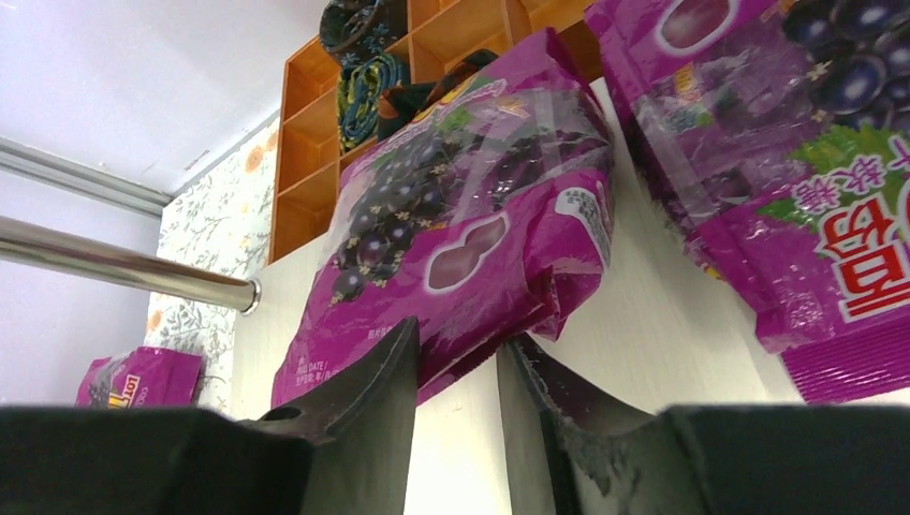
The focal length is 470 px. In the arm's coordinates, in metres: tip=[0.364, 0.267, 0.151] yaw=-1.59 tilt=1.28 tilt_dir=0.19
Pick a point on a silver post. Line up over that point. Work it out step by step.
Silver post: at (42, 247)
Spot straight below the gripper: (456, 319)
Offset right in the image ≈ -0.251 m
Offset up in the image ≈ 0.065 m
Image right, in the arm's axes = (cos(yaw), sin(yaw)) = (cos(-1.59), sin(-1.59)) = (-0.019, -1.000)
Image up, in the arm's axes = (-sin(yaw), cos(yaw)) = (1.000, -0.019)
Move = offset right × image right + offset up × image up = -0.251 × (-0.019, -1.000) + 0.065 × (1.000, -0.019) = (0.070, 0.250) m
New position = tip + move = (0.364, 0.267) + (0.070, 0.250) = (0.434, 0.517) m
Length of the move = √(0.070² + 0.250²) = 0.260 m
Lined up before the move (within 0.02 m)? 0.260 ≥ 0.02, so no
